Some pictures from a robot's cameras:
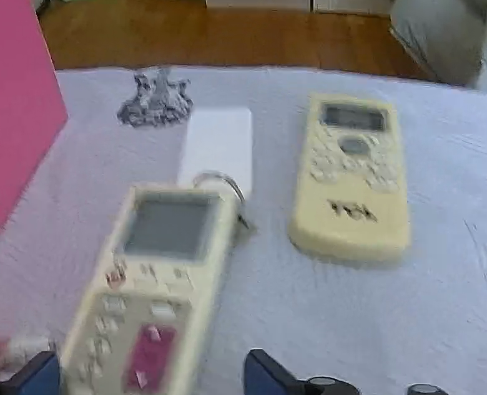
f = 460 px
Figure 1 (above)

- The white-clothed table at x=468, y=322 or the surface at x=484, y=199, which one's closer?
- the white-clothed table at x=468, y=322
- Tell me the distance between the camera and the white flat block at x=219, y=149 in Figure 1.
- approx. 10.3 inches
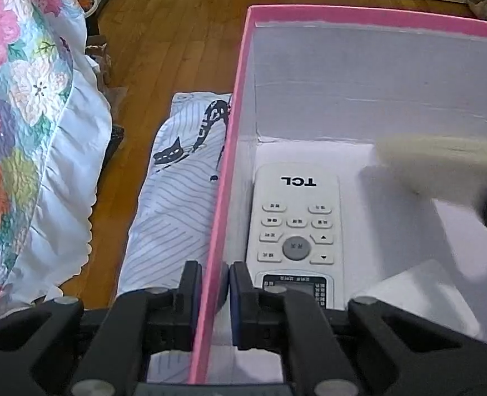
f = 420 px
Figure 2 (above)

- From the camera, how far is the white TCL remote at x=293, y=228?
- approx. 9.3 inches
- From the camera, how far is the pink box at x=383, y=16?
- approx. 8.8 inches
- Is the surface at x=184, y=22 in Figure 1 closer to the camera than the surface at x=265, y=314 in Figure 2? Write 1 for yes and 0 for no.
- 0
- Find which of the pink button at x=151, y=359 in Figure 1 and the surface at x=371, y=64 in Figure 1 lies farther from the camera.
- the surface at x=371, y=64 in Figure 1
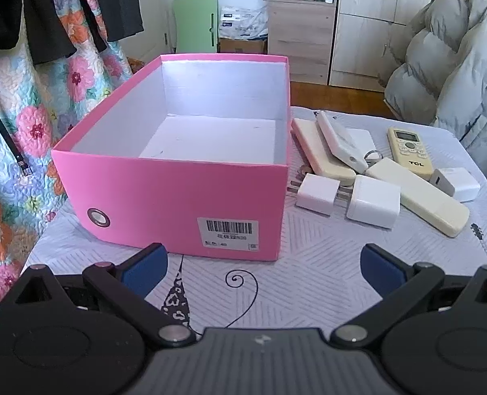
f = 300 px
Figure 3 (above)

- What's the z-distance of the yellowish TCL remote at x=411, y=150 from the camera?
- approx. 15.1 inches
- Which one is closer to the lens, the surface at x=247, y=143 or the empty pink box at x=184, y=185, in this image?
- the empty pink box at x=184, y=185
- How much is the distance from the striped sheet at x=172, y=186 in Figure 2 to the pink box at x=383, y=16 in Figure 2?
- approx. 7.0 inches
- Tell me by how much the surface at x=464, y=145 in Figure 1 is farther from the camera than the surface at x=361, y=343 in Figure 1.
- approx. 3.8 inches
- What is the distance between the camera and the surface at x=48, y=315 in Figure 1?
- approx. 7.2 inches
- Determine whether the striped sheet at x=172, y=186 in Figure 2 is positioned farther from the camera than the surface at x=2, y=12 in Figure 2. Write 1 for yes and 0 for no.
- 0
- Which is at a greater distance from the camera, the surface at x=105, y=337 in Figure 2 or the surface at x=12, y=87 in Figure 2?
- the surface at x=12, y=87 in Figure 2
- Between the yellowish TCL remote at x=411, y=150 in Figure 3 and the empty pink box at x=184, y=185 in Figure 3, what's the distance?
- approx. 13.1 inches
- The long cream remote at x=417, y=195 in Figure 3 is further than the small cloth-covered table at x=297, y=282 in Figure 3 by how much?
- approx. 2.2 inches
